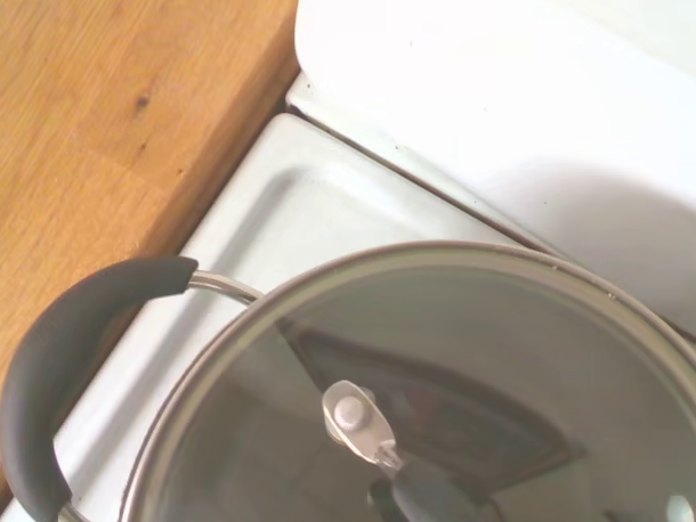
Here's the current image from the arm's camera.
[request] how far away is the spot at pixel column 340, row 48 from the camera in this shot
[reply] Approx. 24.7 centimetres.
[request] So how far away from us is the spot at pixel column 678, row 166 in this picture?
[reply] Approx. 21.0 centimetres.
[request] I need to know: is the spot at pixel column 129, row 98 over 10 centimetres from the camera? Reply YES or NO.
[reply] YES.
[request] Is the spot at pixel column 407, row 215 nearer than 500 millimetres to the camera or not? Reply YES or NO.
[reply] YES.
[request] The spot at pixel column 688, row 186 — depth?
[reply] Approx. 21.2 centimetres.
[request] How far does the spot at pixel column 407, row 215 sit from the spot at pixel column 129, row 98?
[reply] Approx. 11.8 centimetres.
